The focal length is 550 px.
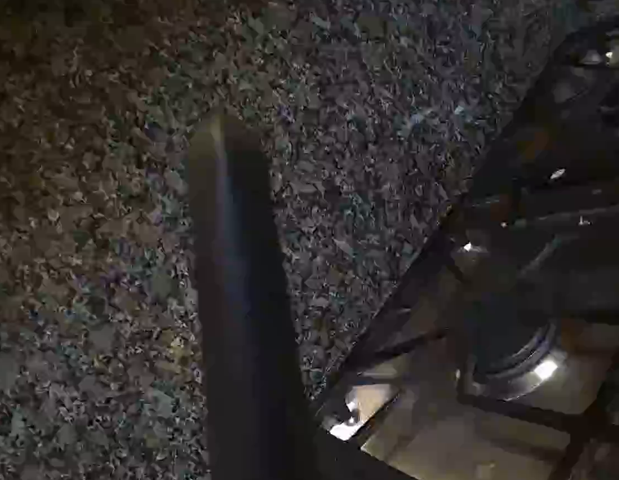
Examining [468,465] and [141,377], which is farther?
[141,377]

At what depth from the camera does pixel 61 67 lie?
1.429 feet

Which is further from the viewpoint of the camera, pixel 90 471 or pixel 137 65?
pixel 137 65

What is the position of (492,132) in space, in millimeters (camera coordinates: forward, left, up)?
(669, -217, 132)

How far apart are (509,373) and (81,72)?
0.400 metres

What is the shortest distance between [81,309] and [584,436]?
369mm

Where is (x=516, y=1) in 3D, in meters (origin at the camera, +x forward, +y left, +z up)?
(0.708, -0.259, 0.305)

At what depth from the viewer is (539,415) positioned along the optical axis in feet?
0.939

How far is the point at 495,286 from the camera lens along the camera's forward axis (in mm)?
413

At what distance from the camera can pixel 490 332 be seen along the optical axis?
1.249 ft

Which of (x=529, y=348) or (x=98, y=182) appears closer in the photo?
(x=529, y=348)

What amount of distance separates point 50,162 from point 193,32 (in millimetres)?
172

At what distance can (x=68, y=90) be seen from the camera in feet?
1.433

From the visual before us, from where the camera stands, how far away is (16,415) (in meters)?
0.390

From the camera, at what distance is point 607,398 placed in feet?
0.871

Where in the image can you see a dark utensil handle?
[245, 312]

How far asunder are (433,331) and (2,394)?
34.5 cm

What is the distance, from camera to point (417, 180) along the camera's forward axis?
1.990 ft
